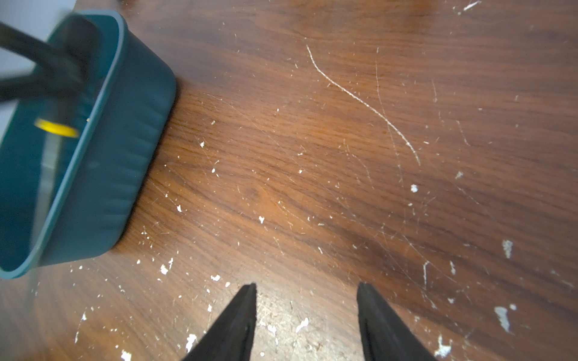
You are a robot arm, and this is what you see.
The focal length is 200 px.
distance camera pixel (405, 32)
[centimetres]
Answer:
Close to 16.9 centimetres.
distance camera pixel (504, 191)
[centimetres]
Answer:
Close to 12.7 centimetres.
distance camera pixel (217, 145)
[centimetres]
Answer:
Close to 21.4 centimetres.
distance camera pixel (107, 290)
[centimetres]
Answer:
Close to 22.8 centimetres.
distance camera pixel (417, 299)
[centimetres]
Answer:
Close to 13.1 centimetres.
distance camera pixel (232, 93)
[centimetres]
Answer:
Close to 22.3 centimetres.
